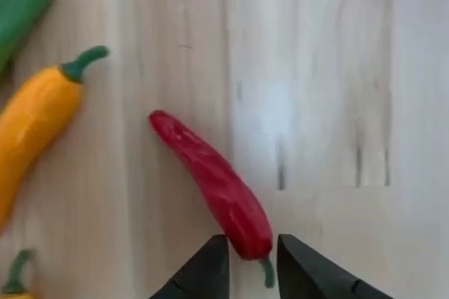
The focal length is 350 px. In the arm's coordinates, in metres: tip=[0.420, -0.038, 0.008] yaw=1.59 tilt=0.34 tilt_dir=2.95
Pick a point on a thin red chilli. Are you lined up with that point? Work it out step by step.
Thin red chilli: pixel (214, 181)
Going straight down, the gripper lands at: (252, 251)
Error right in the picture ≈ -0.013 m
Error up in the picture ≈ 0.021 m
Picture right, in the arm's axes = (cos(yaw), sin(yaw)) = (cos(1.59), sin(1.59)) = (-0.019, 1.000)
Picture up, in the arm's axes = (-sin(yaw), cos(yaw)) = (-1.000, -0.019)
Move = error right · picture right + error up · picture up = -0.013 · (-0.019, 1.000) + 0.021 · (-1.000, -0.019) = (-0.021, -0.013) m
Target = tip + move = (0.420, -0.038) + (-0.021, -0.013) = (0.399, -0.051) m
Distance to move = √((-0.021)² + (-0.013)²) = 0.025 m
Lined up (within 0.02 m)? 0.025 ≥ 0.02, so no
